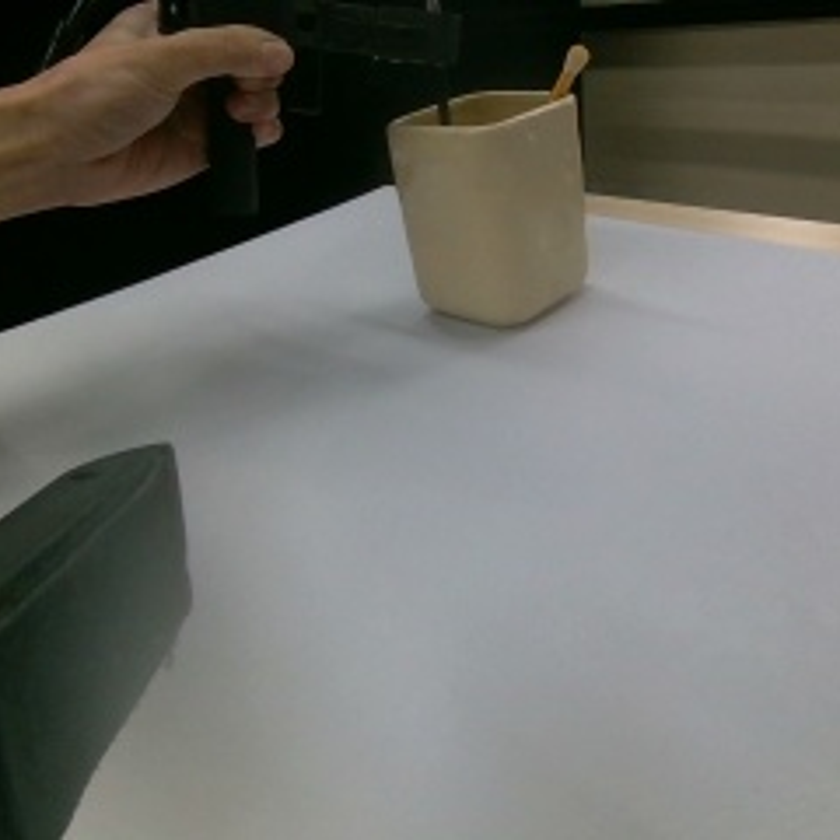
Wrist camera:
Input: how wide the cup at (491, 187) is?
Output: 99 millimetres.
